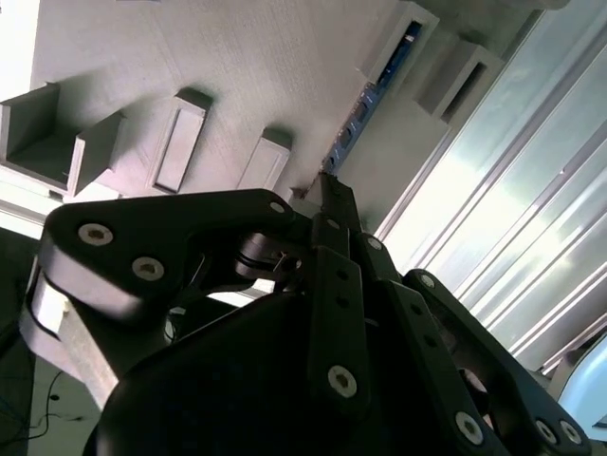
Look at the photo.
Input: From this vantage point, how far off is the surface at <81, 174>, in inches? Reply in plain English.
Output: Measured from the camera, the surface at <81, 174> is 7.1 inches away.
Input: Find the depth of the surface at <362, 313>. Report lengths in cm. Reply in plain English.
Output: From the lens, the surface at <362, 313> is about 8.7 centimeters away.
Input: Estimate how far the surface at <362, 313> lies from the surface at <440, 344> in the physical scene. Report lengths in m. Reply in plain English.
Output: Measured point to point, the surface at <440, 344> and the surface at <362, 313> are 0.020 meters apart.
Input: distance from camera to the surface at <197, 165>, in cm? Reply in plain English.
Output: The range from the camera to the surface at <197, 165> is 21.4 centimeters.
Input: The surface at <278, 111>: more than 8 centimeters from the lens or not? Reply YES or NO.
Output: YES
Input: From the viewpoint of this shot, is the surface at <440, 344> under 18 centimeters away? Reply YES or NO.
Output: YES
